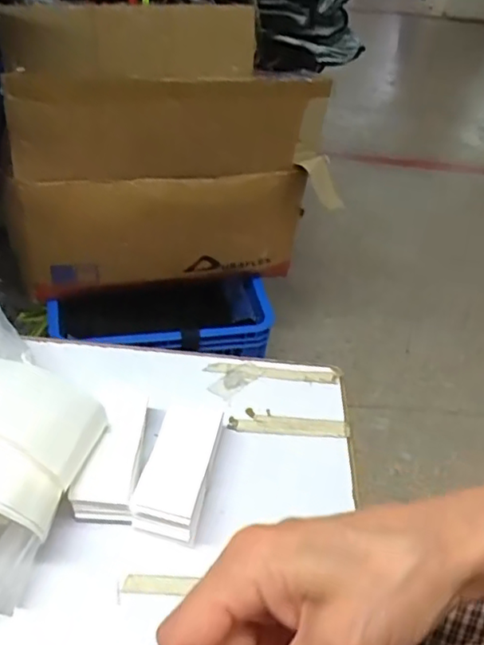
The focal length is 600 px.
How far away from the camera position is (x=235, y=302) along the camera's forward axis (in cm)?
126.7

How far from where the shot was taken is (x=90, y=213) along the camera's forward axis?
38.96 inches

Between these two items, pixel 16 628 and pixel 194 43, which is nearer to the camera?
pixel 16 628

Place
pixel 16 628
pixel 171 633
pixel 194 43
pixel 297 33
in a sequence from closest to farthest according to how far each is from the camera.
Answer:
pixel 171 633, pixel 16 628, pixel 194 43, pixel 297 33

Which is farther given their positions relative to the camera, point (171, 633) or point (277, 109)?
point (277, 109)

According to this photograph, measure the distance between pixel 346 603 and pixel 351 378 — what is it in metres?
1.30

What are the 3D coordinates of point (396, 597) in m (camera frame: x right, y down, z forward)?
(0.052, 0.093, 0.201)

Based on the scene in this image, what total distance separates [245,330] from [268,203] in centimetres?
23.4

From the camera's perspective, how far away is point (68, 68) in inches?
45.59

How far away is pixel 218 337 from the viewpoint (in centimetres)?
108.0

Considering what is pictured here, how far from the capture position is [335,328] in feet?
5.30

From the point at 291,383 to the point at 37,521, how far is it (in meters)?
0.19

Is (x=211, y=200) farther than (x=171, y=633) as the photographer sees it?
Yes

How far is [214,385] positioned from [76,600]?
0.516ft

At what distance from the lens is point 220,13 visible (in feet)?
3.74

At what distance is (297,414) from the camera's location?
1.264ft

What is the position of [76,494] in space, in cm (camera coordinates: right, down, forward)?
(-8.4, 8.7, 30.1)

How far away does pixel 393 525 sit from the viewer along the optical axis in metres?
0.22

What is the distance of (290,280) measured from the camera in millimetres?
1652

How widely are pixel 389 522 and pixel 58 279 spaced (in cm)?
92.6

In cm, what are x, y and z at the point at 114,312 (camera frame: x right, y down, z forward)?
(-24.9, -1.9, 116.3)

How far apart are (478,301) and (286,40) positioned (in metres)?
0.82

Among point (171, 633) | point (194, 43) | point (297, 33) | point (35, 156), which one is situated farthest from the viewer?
point (297, 33)
